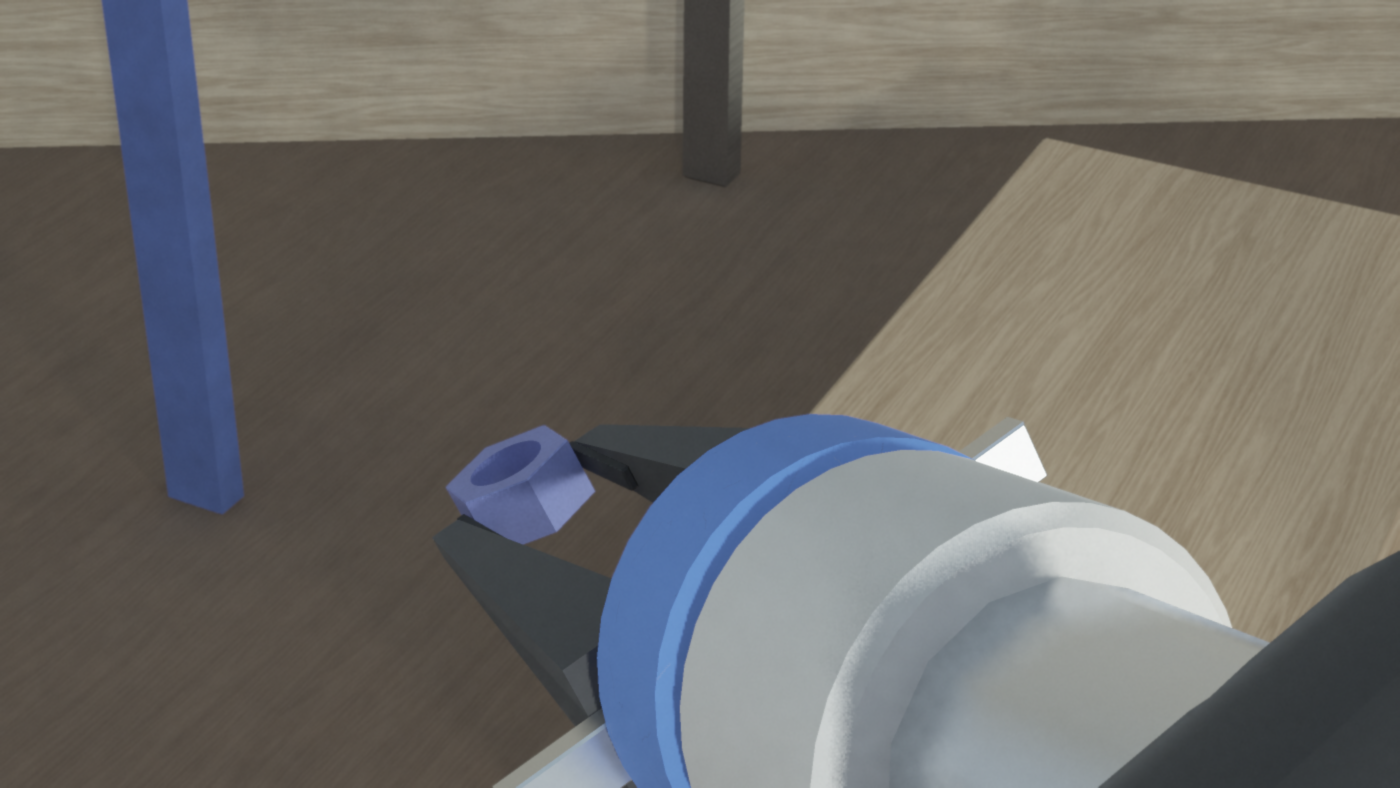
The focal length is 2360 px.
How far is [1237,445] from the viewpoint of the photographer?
1.413 m

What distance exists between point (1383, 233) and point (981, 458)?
1.303 metres

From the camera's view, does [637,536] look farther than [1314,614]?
Yes

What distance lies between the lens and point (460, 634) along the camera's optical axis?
1.931m

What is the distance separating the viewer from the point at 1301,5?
8.796ft

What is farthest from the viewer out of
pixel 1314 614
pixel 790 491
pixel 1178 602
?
pixel 790 491

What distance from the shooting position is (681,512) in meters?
0.373

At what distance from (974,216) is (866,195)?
0.123 meters

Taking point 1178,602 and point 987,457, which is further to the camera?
point 987,457

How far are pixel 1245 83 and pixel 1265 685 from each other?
8.387 feet

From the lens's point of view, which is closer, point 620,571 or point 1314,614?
point 1314,614

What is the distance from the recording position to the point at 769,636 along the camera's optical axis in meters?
0.337

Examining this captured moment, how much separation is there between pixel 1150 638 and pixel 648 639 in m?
0.091

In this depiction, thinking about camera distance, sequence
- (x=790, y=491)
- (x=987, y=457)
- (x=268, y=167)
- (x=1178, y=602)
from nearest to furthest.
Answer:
1. (x=1178, y=602)
2. (x=790, y=491)
3. (x=987, y=457)
4. (x=268, y=167)

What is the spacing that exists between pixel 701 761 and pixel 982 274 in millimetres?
1255

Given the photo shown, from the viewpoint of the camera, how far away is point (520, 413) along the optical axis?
7.252 ft

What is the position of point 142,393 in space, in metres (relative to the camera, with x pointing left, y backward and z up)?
(0.528, -2.233, 0.000)

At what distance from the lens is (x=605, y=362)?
7.508 ft

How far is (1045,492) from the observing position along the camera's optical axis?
339mm

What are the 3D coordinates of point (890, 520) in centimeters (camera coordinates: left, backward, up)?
(-2.7, -33.7, -1.8)

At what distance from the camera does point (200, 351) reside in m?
1.973

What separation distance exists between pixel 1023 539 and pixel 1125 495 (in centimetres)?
106.2

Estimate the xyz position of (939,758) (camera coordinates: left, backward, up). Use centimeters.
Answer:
(-3.2, -31.2, -4.8)
